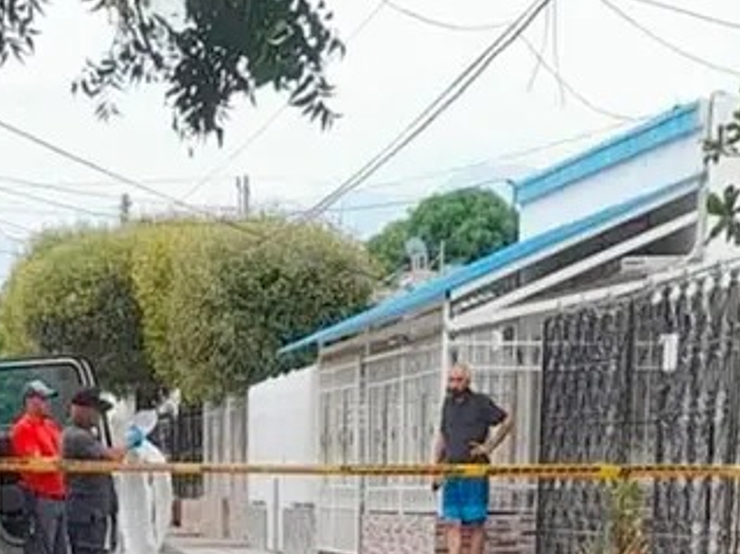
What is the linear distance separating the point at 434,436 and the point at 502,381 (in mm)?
1319

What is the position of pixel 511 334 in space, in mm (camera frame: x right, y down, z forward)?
(1385, 572, 18400)

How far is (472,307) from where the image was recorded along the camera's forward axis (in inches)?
768

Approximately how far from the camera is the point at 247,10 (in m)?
6.96

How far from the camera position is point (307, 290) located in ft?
105

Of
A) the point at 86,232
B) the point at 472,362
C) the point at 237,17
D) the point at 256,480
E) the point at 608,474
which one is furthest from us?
the point at 86,232

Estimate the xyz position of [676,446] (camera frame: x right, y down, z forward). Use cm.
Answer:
(220, 122, 1351)

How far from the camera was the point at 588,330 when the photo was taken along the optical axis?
610 inches

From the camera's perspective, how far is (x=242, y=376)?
33.1 m

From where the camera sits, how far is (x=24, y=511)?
14800mm

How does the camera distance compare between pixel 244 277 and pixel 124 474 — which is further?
pixel 244 277

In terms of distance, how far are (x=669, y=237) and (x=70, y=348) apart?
21.3 metres

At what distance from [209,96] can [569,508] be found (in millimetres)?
9056

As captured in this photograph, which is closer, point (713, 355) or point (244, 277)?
point (713, 355)

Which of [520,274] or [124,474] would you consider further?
[520,274]

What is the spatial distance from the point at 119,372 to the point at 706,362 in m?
27.6

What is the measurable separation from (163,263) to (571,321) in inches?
842

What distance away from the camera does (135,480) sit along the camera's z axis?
492 inches

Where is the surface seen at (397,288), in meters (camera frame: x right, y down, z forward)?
(0.55, 0.23, 37.05)

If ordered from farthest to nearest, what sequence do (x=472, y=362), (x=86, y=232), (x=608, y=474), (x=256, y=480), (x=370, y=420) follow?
(x=86, y=232), (x=256, y=480), (x=370, y=420), (x=472, y=362), (x=608, y=474)

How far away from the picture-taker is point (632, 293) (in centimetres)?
1525

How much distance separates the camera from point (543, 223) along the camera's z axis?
2739cm

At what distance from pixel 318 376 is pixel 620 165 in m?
5.39
